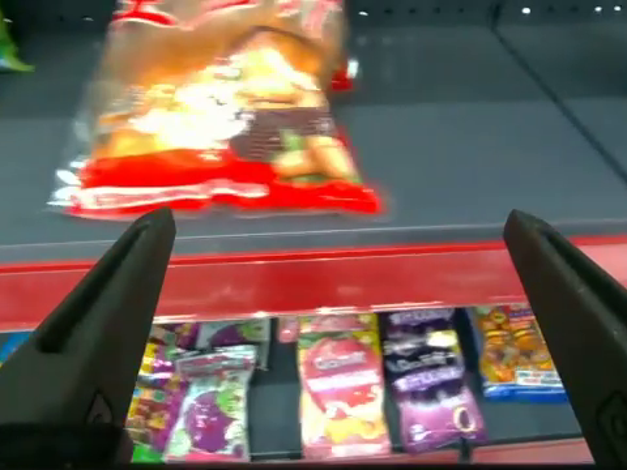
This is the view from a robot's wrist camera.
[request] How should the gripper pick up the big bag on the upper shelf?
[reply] Grip it gently but securely, since the soft plastic could slip or get crushed.
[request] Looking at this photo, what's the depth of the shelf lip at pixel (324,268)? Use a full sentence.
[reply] The distance between the lens and the shelf lip at pixel (324,268) is 23.2 centimeters.
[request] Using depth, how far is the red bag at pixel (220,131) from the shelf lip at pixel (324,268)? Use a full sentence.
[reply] The segment joining the red bag at pixel (220,131) and the shelf lip at pixel (324,268) has a length of 9.1 centimeters.
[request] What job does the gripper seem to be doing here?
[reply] It seems to be picking or placing packaged goods on a store shelf.
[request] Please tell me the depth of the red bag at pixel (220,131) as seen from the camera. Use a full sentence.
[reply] Along the camera's viewing axis, the red bag at pixel (220,131) is 22.8 centimeters out.
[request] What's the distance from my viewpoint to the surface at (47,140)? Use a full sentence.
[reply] From the lens, the surface at (47,140) is about 29.7 centimeters away.
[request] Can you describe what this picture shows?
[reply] Two dark gripper fingers reach toward store-style shelves with red edges, with a large shiny red and clear bag on the upper shelf and several colorful snack-like packets below.
